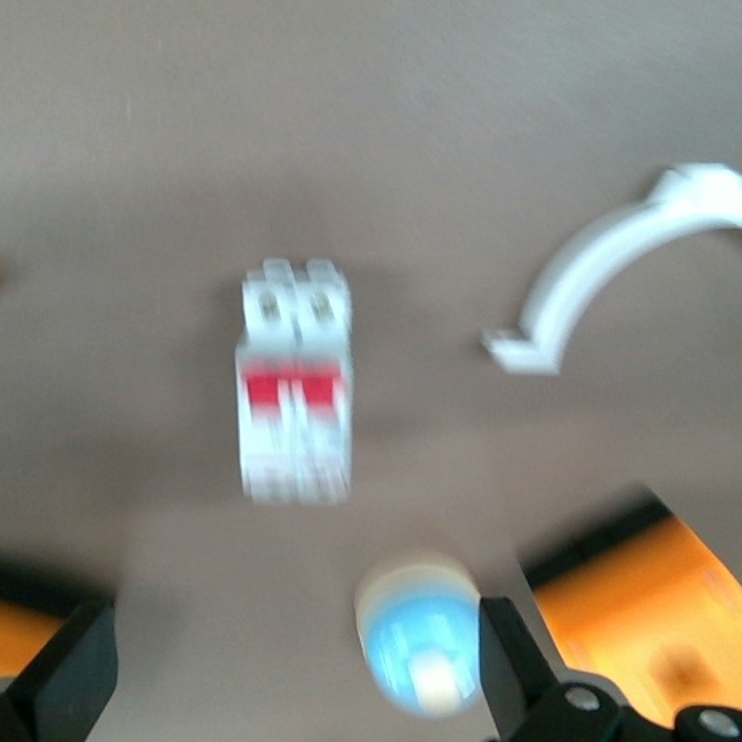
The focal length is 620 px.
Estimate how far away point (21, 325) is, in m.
0.26
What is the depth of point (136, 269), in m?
0.25
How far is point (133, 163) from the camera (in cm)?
23.3
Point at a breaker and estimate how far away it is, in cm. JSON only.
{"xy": [293, 355], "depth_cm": 20.2}
